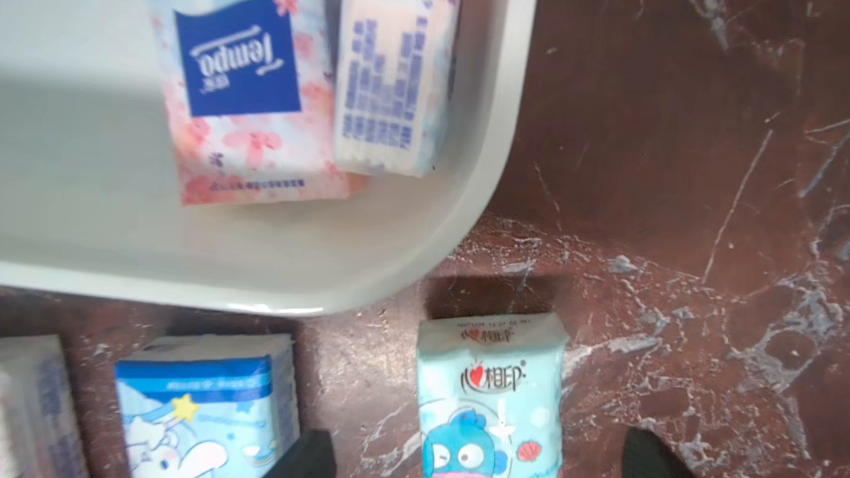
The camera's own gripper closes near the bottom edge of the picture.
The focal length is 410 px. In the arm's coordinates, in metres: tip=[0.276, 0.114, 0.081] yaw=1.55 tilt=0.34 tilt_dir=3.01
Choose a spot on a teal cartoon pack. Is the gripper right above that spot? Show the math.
Teal cartoon pack: at (490, 426)
Going straight down, the gripper lands at: (474, 364)
Error right in the image: about 0.005 m
Error up in the image: about -0.022 m
Image right, in the arm's axes = (cos(yaw), sin(yaw)) = (cos(1.55), sin(1.55)) = (0.021, 1.000)
Image up, in the arm's axes = (-sin(yaw), cos(yaw)) = (-1.000, 0.021)
Move = error right * image right + error up * image up = 0.005 * (0.021, 1.000) + (-0.022) * (-1.000, 0.021) = (0.022, 0.005) m
Target = tip + move = (0.276, 0.114) + (0.022, 0.005) = (0.298, 0.119) m
Length of the move = sqrt(0.022^2 + 0.005^2) = 0.023 m
Lined up (within 0.02 m)? 0.023 >= 0.02, so no
